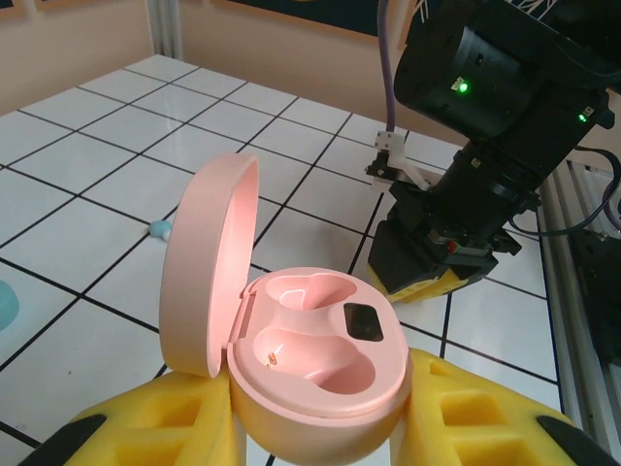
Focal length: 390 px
How far does the spot at pixel (179, 396) lie from the point of view of this shot? No need to be exact. Answer: 69 millimetres
How far does the spot at pixel (468, 153) lie from the point of view of this shot? No need to be exact. Answer: 264 millimetres
How far does the spot at pixel (569, 341) lie from the point of view of this shot? No need to be exact. Answer: 358 millimetres
